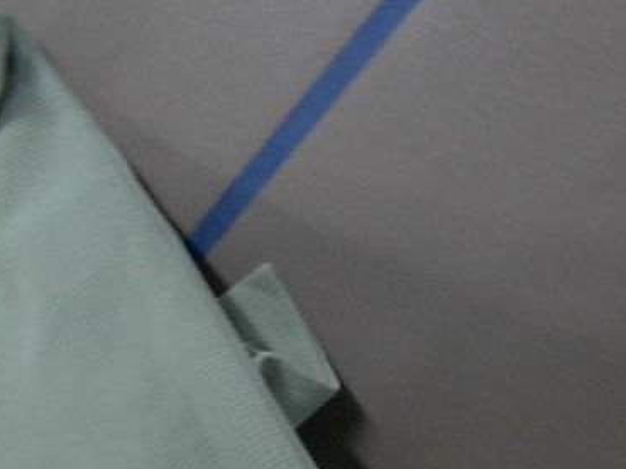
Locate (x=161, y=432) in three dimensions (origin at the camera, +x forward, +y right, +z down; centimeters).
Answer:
(23.4, -4.5, 5.9)

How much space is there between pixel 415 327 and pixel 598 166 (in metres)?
0.068

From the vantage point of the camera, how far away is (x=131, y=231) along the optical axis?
26.1cm

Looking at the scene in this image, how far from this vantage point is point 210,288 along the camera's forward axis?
25.6 centimetres

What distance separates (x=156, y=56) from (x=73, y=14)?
0.041 metres

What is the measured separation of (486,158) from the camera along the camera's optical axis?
0.225 metres

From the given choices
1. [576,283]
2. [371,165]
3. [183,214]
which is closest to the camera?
[576,283]

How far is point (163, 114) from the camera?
273 mm

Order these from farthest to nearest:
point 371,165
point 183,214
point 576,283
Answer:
point 183,214
point 371,165
point 576,283

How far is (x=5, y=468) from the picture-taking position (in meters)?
0.264

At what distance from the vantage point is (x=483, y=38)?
0.755 feet

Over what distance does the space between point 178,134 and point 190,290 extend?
0.058 meters

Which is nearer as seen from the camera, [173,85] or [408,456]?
[408,456]

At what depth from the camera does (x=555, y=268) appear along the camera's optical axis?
212mm

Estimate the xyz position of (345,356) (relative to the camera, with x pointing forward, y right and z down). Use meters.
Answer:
(0.234, 0.010, 0.037)

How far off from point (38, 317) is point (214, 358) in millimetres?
76

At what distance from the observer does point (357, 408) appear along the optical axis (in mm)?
230

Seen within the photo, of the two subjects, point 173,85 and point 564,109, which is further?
point 173,85

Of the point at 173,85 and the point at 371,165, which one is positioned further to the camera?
the point at 173,85

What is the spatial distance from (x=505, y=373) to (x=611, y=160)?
6.6cm

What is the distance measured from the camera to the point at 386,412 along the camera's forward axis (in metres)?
0.226

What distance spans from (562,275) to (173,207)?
12.9 cm

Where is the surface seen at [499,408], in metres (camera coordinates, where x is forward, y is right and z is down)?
(0.213, 0.052, 0.049)
